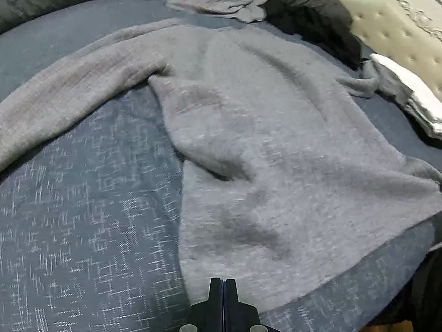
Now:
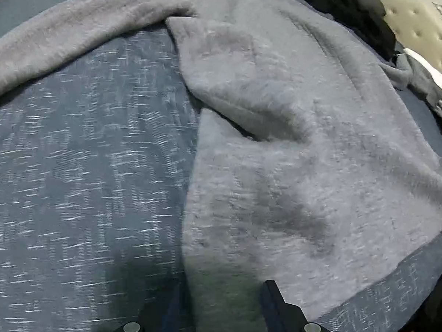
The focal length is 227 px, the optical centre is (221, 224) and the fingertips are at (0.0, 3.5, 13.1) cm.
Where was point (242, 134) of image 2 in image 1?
[214, 177]
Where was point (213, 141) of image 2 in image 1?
[191, 188]
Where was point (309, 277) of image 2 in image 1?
[272, 274]
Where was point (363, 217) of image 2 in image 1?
[320, 225]
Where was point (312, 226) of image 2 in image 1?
[267, 238]
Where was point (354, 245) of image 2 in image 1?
[313, 247]
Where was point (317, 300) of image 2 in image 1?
[282, 290]
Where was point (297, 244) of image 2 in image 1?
[260, 251]
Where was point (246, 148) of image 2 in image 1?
[211, 191]
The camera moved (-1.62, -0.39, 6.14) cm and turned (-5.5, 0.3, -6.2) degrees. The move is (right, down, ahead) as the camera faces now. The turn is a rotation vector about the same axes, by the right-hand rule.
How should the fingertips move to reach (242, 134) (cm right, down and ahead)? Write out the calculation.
Same point in image 1: (214, 177)
Lens distortion: small
Corrected for the turn = (214, 177) rotated by (5.5, -0.3, 6.2) degrees = (219, 153)
Shift in x = 219 - 242 = -23 px
Pixels from centre = 219 - 221 = -2 px
Depth = (focal length * move right - pixels from centre * move ahead) / shift = (227 * (-1.62) - (-2) * 6.14) / (-23) = (-367.74 - (-12.28)) / (-23) = -355.46 / (-23) = 15.5 cm
Right of the camera ≈ 1.5 cm
Down from the camera ≈ -6.5 cm
Offset = (right, down, depth) - fingertips = (1.5, -6.5, 15.5) - (0.0, 3.5, 13.1) = (1.5, -10.0, 2.4) cm
Between the fingers? no
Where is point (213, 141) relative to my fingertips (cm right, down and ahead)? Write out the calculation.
Same point in image 1: (191, 188)
Lens distortion: too large to triangulate
Estimated depth ≈ 14.6 cm
Right of the camera ≈ -0.6 cm
Down from the camera ≈ -5.6 cm
Offset = (right, down, depth) - fingertips = (-0.6, -5.6, 14.6) - (0.0, 3.5, 13.1) = (-0.6, -9.1, 1.5) cm
Between the fingers? no
